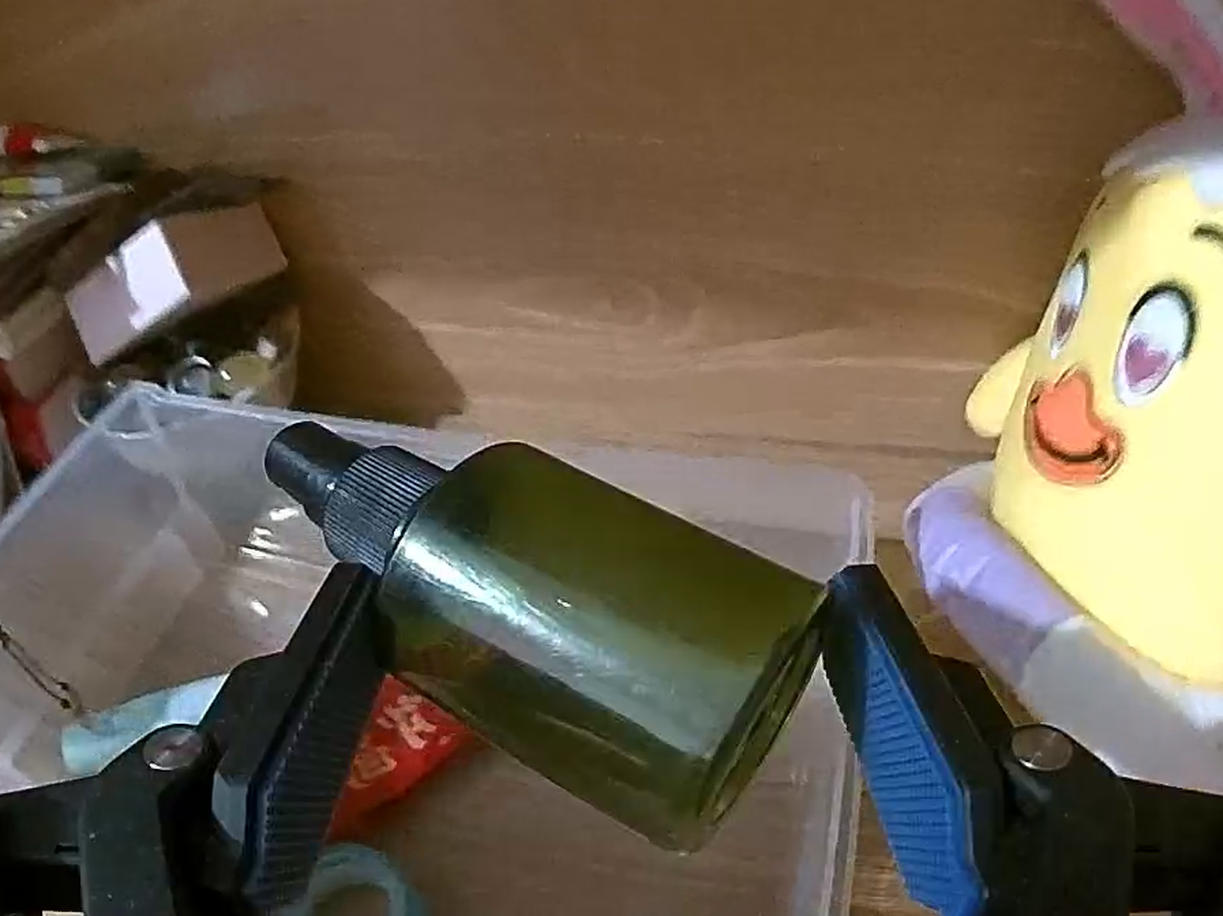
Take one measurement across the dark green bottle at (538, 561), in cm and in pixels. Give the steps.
Real span ≈ 3.9 cm
Edges: (464, 720), (581, 472)
Apparent span = √((581 - 464)² + (720 - 472)²) = 274 px
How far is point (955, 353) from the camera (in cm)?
31.1
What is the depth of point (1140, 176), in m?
0.182
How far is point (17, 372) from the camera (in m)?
0.305
